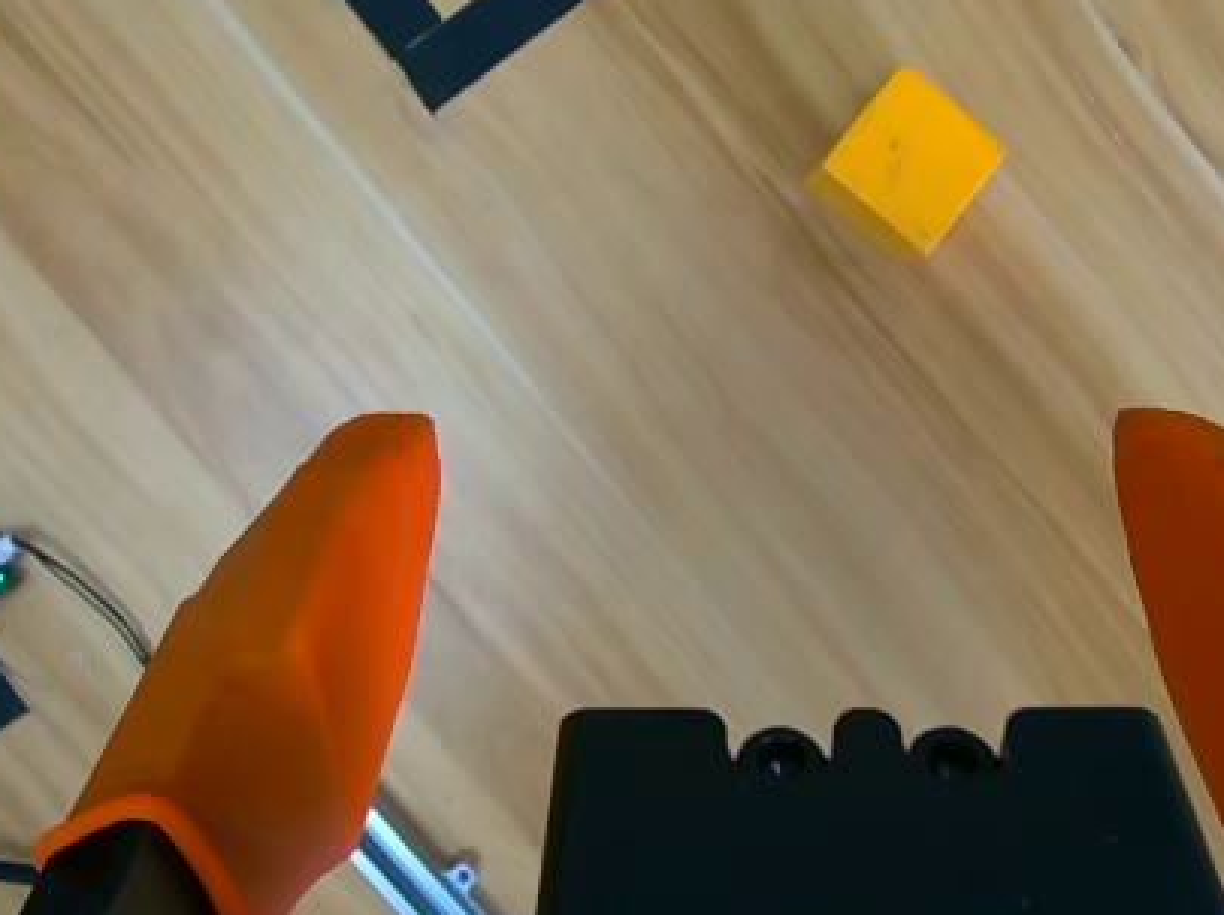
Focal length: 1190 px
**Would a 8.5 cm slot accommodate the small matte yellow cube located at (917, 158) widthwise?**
Yes

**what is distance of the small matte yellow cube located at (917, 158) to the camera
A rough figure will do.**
Approximately 34 cm

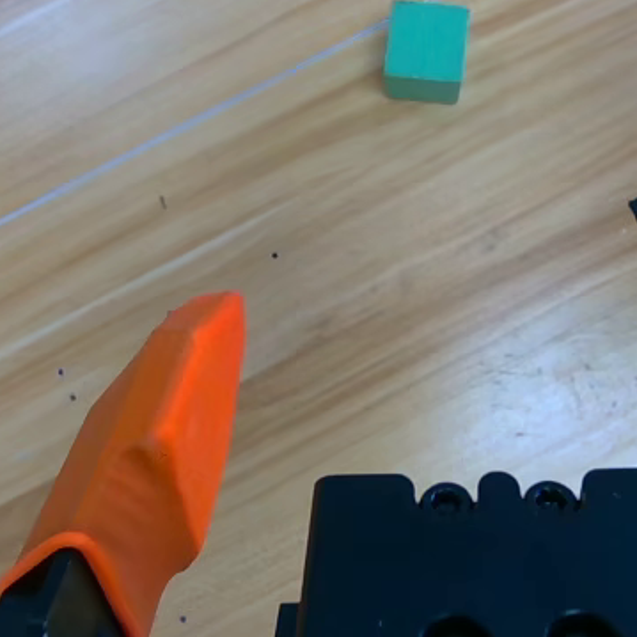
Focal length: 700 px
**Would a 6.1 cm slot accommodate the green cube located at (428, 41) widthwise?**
Yes

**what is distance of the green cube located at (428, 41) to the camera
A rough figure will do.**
Approximately 35 cm

